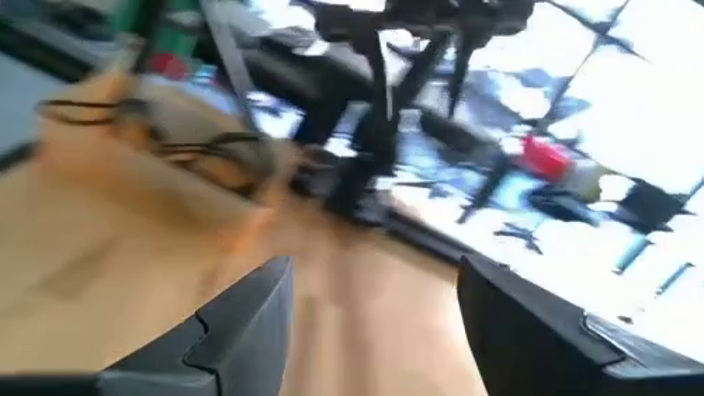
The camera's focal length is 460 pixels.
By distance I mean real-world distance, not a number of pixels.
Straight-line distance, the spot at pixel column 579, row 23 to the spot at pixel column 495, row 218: 145.3 centimetres.
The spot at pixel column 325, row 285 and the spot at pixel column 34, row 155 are 34.5 centimetres apart.
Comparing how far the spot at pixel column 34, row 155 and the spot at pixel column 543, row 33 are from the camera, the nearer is the spot at pixel column 34, row 155.
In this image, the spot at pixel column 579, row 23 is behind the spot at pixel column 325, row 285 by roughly 258.2 centimetres.
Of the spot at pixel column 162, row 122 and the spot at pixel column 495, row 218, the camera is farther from the spot at pixel column 495, row 218.
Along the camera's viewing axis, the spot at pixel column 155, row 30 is 60.2 centimetres out.
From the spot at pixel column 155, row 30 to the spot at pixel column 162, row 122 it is 12.8 centimetres.
